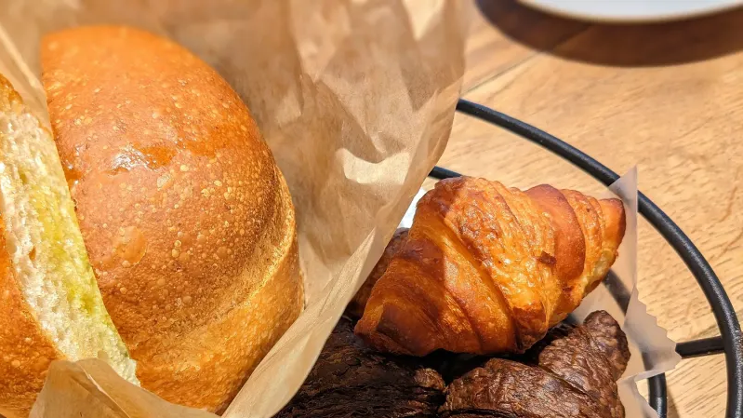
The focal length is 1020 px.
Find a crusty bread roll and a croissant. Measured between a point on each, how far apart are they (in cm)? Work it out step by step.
Crusty bread roll: pixel (173, 208), depth ≈ 28.0 cm
Croissant: pixel (490, 268), depth ≈ 28.2 cm
Offset in the image plane ≈ 8.9 cm
Depth offset = 28.2 - 28.0 = 0.2 cm
Straight-line distance = sqrt(offset in the image plane^2 + depth offset^2) = sqrt(8.9^2 + 0.2^2) = 8.9 cm
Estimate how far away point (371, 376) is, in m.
0.290
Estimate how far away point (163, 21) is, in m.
0.330
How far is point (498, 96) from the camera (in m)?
0.403
